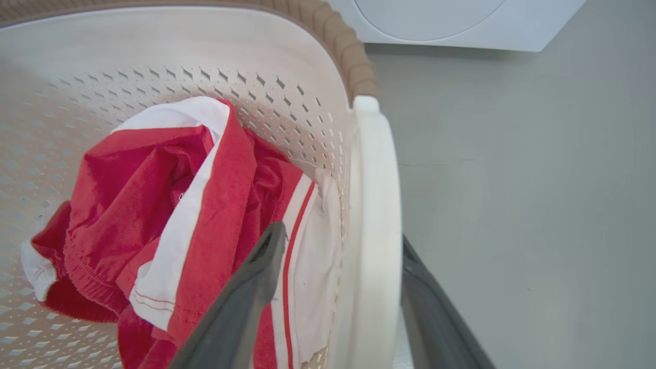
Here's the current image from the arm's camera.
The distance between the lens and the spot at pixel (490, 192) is 0.231 m.
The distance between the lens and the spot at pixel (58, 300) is 0.175 m.
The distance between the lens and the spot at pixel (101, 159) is 0.157 m.
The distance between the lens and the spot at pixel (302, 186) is 0.165 m.
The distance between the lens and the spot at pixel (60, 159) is 0.199 m.
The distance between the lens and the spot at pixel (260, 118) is 0.164 m.
